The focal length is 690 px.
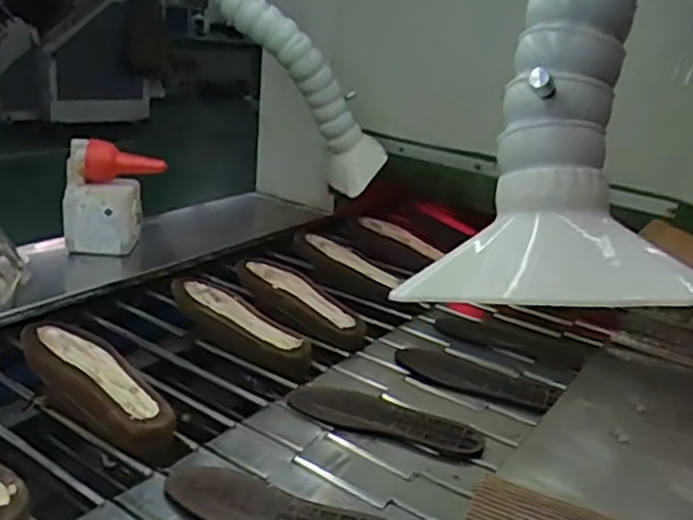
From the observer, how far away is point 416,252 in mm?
1448

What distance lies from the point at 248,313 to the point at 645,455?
0.58m

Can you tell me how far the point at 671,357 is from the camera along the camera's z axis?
3.505 ft

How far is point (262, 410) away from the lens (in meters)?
0.90

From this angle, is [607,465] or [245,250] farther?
[245,250]

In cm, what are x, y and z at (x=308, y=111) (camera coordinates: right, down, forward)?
(-7.2, -28.2, 131.8)

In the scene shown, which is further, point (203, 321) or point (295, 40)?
point (295, 40)

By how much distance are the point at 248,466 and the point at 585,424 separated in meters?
0.42

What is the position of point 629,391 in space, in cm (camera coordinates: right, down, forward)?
(39.1, 18.3, 96.0)

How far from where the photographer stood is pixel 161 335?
1097 millimetres

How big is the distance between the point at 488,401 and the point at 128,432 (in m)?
0.48

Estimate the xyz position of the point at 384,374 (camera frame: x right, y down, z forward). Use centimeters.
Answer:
(5.6, 17.0, 102.6)

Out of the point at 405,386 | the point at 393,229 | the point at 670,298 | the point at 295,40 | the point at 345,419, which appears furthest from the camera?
the point at 393,229

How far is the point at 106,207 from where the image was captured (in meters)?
1.22

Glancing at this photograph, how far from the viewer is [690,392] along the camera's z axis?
1.00 m

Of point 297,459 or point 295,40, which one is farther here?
point 295,40

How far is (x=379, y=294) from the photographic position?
1.26 meters

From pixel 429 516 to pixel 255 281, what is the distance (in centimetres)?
53.8

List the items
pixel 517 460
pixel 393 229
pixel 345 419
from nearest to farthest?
pixel 517 460, pixel 345 419, pixel 393 229

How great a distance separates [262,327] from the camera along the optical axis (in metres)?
1.03

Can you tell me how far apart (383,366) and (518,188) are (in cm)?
62.7

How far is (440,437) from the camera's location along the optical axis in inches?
34.46

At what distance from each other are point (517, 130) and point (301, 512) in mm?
457
